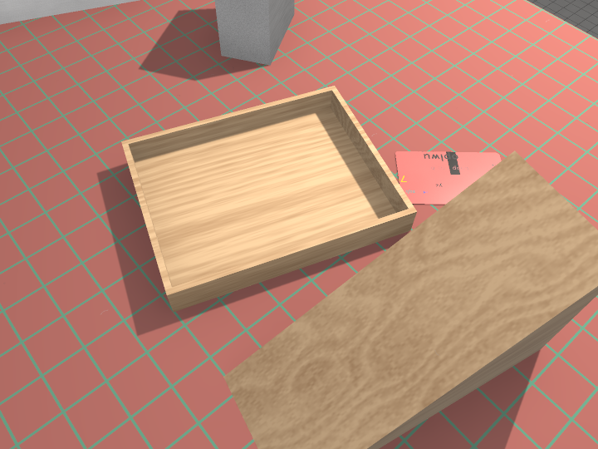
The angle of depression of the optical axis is 55°.
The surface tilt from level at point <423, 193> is 0°.
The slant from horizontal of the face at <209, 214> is 0°.
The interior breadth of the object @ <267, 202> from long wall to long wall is 0.132 metres.
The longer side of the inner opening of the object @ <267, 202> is 0.170 metres.
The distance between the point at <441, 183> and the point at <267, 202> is 0.138 metres.
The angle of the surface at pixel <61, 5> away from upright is 0°.
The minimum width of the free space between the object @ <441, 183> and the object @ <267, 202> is 0.007 metres.
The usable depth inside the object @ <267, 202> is 0.020 metres.
